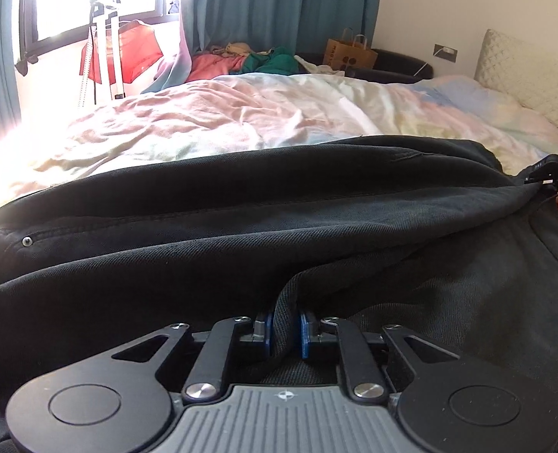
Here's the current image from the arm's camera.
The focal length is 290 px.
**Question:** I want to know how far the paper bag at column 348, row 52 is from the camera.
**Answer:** 155.0cm

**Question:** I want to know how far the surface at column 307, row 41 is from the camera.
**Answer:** 165.8cm

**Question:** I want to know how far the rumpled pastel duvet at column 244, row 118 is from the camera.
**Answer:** 48.0cm

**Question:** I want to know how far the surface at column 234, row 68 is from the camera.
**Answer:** 125.7cm

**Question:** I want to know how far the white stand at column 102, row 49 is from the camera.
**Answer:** 80.9cm

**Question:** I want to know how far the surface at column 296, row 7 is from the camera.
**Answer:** 141.6cm

